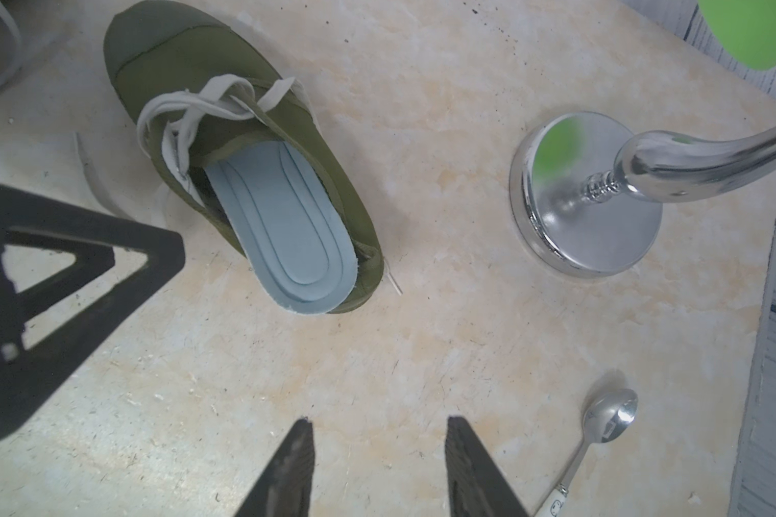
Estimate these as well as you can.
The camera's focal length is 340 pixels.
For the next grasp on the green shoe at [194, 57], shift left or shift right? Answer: left
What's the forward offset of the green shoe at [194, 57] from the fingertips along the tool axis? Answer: roughly 18.5 centimetres
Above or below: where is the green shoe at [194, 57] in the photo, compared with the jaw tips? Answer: above
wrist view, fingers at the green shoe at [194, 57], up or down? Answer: up
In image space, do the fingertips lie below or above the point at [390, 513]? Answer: above
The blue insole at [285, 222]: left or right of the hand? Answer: left
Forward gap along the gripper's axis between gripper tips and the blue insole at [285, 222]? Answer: roughly 12.6 centimetres
